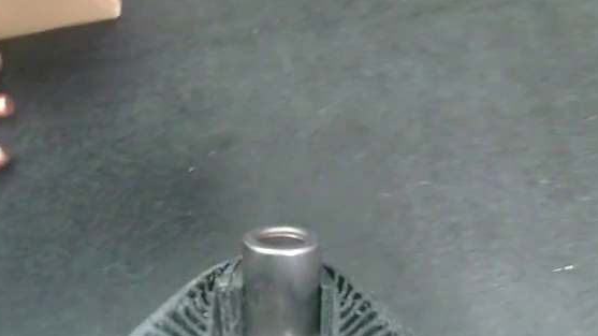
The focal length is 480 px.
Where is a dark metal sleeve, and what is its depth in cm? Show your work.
Position in the image: (280, 318)
Edges: (242, 309), (320, 309)
Size in pixels = 320 - 242 = 78 px
Actual size: about 2.0 cm
Depth = focal length * actual size / size in pixels = 480 * 2.0 / 78 = 12.3 cm
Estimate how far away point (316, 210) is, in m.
0.194
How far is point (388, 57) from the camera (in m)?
0.193
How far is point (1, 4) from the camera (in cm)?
17.7
